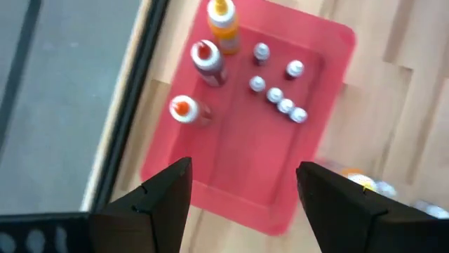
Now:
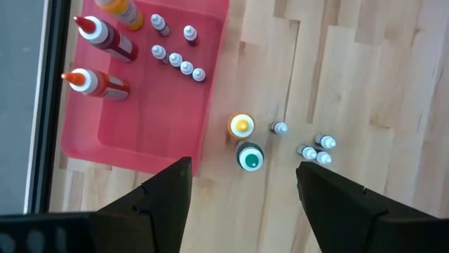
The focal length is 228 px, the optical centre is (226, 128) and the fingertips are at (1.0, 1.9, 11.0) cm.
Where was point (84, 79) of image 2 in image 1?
[189, 110]
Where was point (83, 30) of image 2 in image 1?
[197, 56]
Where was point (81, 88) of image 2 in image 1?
[183, 119]
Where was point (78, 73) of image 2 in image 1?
[183, 102]
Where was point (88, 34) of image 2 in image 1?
[201, 60]
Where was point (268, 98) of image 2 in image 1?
[364, 148]
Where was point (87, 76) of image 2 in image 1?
[192, 106]
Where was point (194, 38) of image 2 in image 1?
[299, 74]
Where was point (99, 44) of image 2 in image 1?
[206, 71]
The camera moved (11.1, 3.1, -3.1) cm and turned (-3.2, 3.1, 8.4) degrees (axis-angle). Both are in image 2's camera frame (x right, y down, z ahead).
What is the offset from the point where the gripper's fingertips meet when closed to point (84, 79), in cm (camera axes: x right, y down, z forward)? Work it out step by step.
In image 1: (189, 110)
Lens distortion: small
With the camera's turn undone = (189, 110) rotated by (3.2, -3.1, -8.4) degrees = (173, 104)
Parallax in x = 173 - 84 = 89 px
Pixels from centre = 173 - 226 = -53 px
Depth = (focal length * move right - pixels from centre * move ahead) / parallax = (228 * 11.1 - (-53) * (-3.1)) / 89 = (2530.8 - 164.3) / 89 = 2366.5 / 89 = 26.6 cm
Right of the camera: about -16.8 cm
Down from the camera: about -5.8 cm
From the fingertips = (right, down, depth) - fingertips = (-16.8, -5.8, 26.6) - (1.0, 1.9, 11.0) = (-17.8, -7.7, 15.6) cm
Between the fingers? no
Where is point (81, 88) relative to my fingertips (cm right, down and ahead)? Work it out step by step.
In image 1: (183, 119)
Lens distortion: small
With the camera's turn undone = (183, 119) rotated by (3.2, -3.1, -8.4) degrees = (168, 113)
Parallax in x = 168 - 81 = 87 px
Pixels from centre = 168 - 226 = -58 px
Depth = (focal length * move right - pixels from centre * move ahead) / parallax = (228 * 11.1 - (-58) * (-3.1)) / 87 = (2530.8 - 179.8) / 87 = 2351 / 87 = 27.0 cm
Right of the camera = (x - centre x) * depth / focal length = (81 - 226) * 27.0 / 228 = -17.2 cm
Down from the camera = (y - centre y) * depth / focal length = (88 - 128) * 27.0 / 228 = -4.7 cm
From the fingertips = (right, down, depth) - fingertips = (-17.2, -4.7, 27.0) - (1.0, 1.9, 11.0) = (-18.2, -6.6, 16.0) cm
Between the fingers? no
